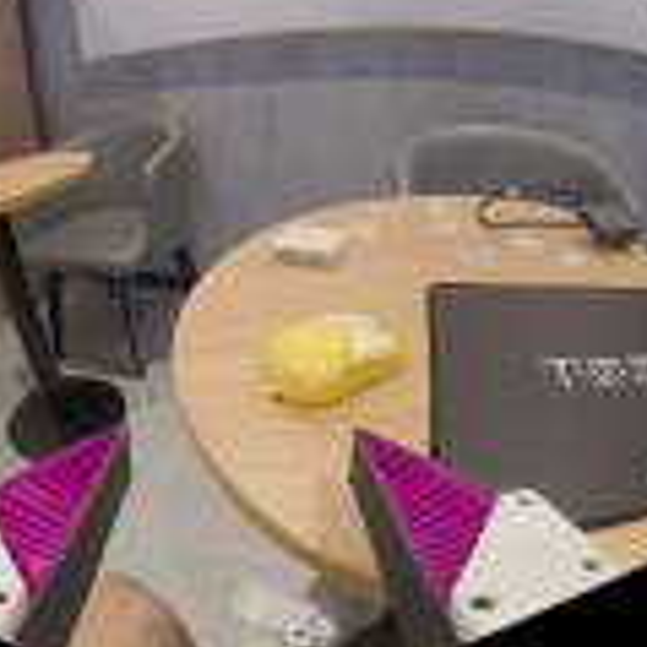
Which is nearer to us in this shot, point x=241, y=568 or point x=149, y=285?
point x=241, y=568

How far does point x=627, y=307 lie from the point of view of this shot?
1.2 feet

Check which of point x=35, y=280 and point x=377, y=165 is farther from the camera.
point x=35, y=280

What distance is point x=111, y=40 from the camera at?
4.7 feet

What depth would a depth sensor at the camera report for point x=144, y=29?
4.5 feet

